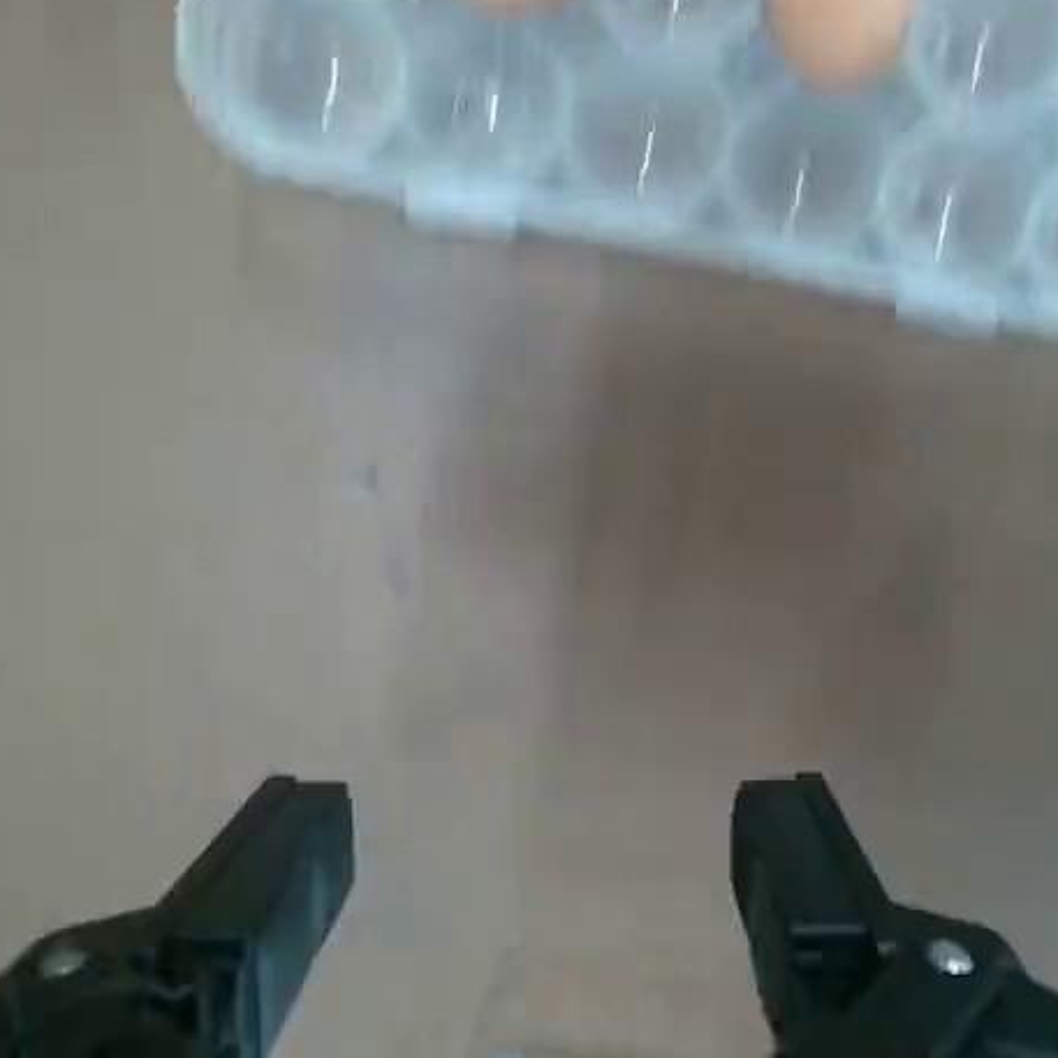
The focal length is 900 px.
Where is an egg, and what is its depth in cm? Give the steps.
Position in the image: (839, 5)
Opposite edges: (769, 17), (908, 17)
Apparent size = 908 - 769 = 139 px
True size ≈ 3.7 cm
Depth = focal length × true size / apparent size = 900 × 3.7 / 139 = 24.0 cm
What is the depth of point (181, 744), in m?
0.302
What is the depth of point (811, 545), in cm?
30.4
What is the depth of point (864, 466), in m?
0.301
